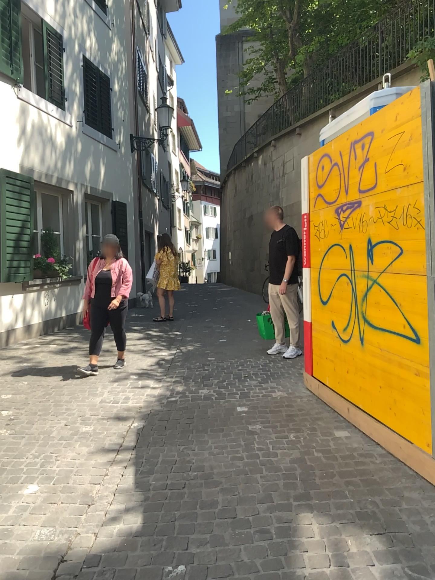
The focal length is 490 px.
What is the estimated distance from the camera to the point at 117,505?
2.61 metres

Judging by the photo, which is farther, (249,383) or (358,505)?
(249,383)

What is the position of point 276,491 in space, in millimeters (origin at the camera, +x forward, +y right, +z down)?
(2674, 319, 1118)

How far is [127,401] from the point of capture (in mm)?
4418

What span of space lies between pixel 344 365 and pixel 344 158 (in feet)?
5.12

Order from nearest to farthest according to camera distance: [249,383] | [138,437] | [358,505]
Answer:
[358,505] < [138,437] < [249,383]

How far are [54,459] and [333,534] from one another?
183 cm

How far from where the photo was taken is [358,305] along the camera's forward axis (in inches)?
137

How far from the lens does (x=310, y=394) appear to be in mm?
4359

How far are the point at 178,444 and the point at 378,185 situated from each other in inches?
85.9

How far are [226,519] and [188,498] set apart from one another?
0.98 feet

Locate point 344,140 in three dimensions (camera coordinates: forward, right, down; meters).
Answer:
(3.54, 0.92, -1.08)

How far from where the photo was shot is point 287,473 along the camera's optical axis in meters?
2.88

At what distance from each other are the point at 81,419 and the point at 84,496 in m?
1.27

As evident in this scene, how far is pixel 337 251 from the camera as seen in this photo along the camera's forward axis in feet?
12.5

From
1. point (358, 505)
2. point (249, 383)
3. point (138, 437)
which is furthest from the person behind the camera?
point (249, 383)

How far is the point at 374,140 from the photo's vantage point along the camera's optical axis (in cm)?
309

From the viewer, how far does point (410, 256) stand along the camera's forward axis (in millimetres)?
2773

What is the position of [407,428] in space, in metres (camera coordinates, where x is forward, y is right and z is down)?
(2.92, 1.14, 0.84)

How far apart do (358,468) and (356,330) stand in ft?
3.33

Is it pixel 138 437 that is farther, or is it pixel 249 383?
pixel 249 383

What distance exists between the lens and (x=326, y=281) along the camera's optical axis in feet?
13.4
